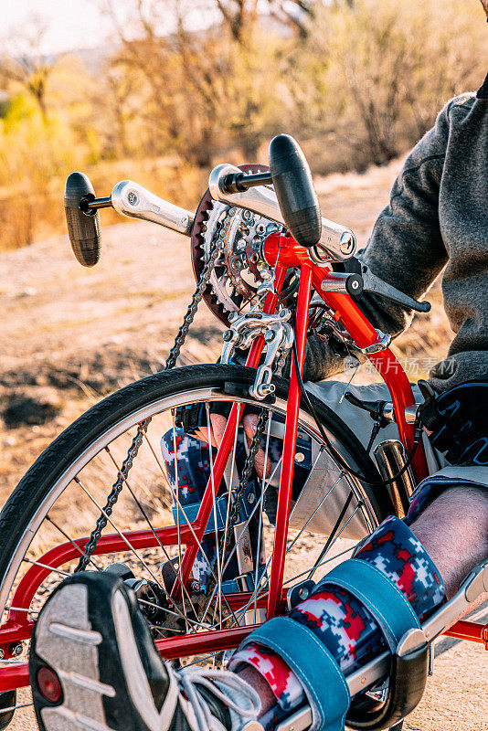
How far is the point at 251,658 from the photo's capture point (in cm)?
105

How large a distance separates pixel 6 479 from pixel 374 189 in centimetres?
735

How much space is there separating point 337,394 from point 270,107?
16927 mm

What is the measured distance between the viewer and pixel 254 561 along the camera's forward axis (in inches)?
60.2

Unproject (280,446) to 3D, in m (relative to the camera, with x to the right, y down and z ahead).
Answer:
(0.07, 0.17, 1.50)

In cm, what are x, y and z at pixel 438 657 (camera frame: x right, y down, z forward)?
(45, 68, 169)

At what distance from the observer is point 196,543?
139 centimetres

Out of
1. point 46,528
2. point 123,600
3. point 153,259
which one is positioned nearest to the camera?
point 123,600

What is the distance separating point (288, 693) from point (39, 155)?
15.5m

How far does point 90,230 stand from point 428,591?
2.81 feet

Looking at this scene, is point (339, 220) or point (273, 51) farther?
point (273, 51)

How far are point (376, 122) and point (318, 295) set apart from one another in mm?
13587

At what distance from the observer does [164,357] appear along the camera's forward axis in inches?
178

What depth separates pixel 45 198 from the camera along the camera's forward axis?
13180 millimetres

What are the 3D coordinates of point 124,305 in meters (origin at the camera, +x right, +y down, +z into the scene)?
(-1.01, -0.50, 6.12)

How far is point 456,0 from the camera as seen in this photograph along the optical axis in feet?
44.8

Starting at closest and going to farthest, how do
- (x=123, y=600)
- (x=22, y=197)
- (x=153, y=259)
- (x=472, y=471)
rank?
(x=123, y=600)
(x=472, y=471)
(x=153, y=259)
(x=22, y=197)

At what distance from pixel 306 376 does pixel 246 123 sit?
17.1m

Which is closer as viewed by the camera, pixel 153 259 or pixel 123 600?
pixel 123 600

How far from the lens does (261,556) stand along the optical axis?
5.04ft

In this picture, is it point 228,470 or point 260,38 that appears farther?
point 260,38

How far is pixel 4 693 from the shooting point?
1.17m

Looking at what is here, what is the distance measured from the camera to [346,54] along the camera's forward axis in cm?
1505
